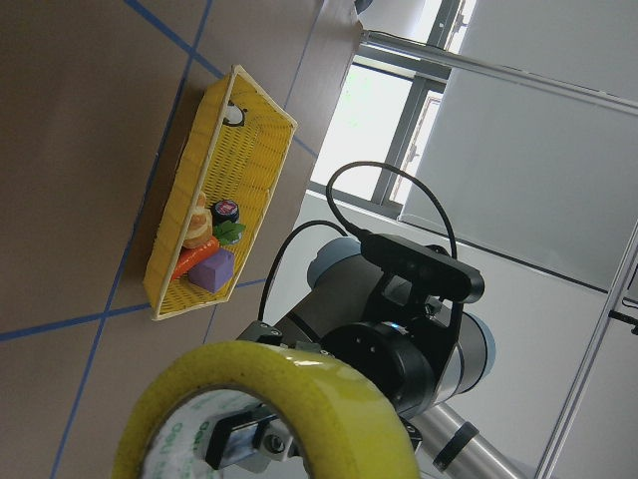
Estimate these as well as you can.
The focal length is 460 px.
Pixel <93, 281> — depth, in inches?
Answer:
24.5
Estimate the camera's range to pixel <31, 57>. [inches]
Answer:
16.6
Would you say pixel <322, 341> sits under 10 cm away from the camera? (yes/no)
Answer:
no
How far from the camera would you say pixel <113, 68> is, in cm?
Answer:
52.0
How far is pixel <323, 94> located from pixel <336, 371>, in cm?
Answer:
115.0
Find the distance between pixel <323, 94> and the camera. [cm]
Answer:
124.1
